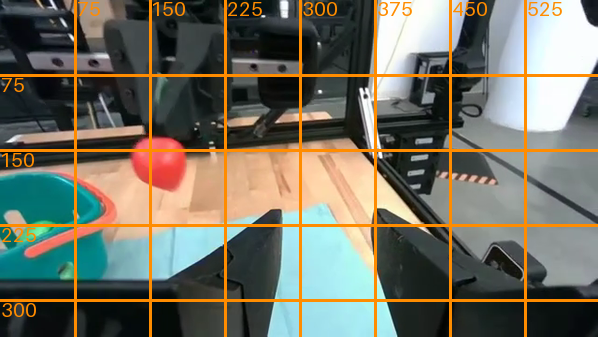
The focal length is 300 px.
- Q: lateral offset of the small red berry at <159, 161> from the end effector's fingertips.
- Left by 3.0 inches
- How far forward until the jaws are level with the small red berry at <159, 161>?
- Roughly 1.5 inches
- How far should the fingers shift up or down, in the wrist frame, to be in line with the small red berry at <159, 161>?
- Up by 0.5 inches
